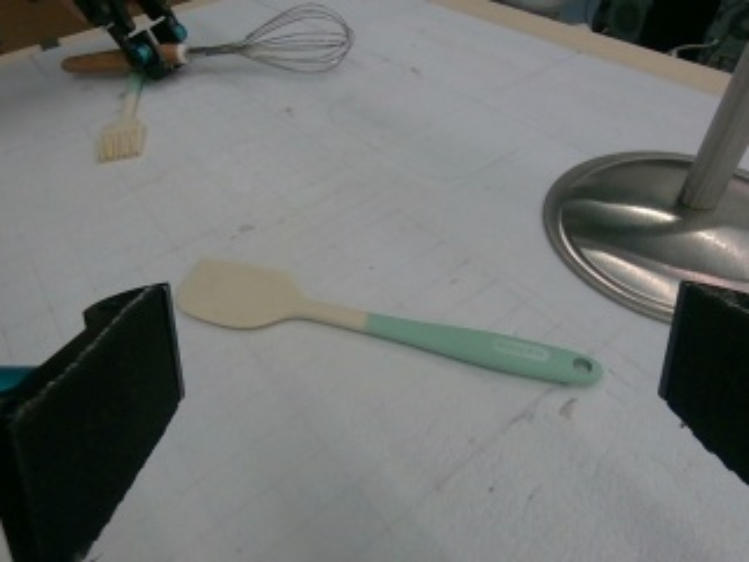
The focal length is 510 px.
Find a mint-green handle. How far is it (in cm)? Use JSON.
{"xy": [497, 352], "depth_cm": 22.3}
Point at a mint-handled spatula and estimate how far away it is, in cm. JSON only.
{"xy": [239, 296], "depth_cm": 26.5}
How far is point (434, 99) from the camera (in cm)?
40.2
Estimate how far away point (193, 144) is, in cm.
38.0
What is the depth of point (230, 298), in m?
0.265
